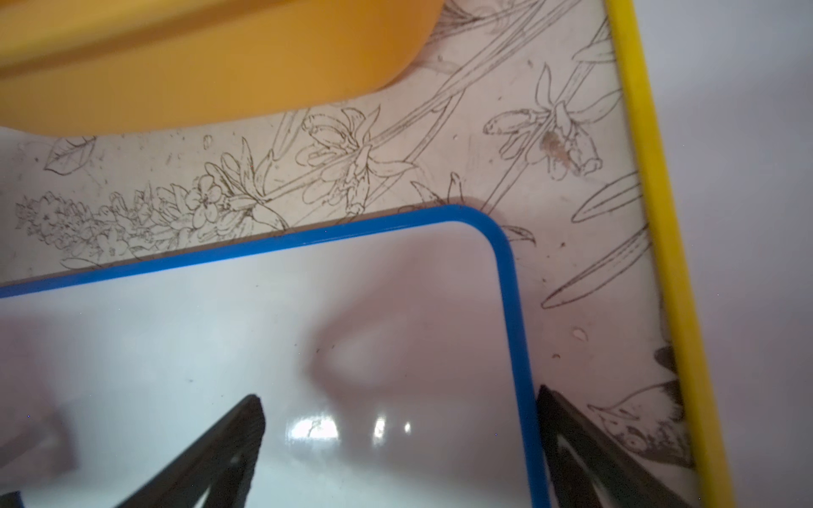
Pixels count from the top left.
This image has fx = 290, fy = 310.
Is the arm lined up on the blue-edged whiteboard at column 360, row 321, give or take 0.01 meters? no
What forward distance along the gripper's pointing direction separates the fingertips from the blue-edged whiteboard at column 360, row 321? That'd be 2.8 centimeters.
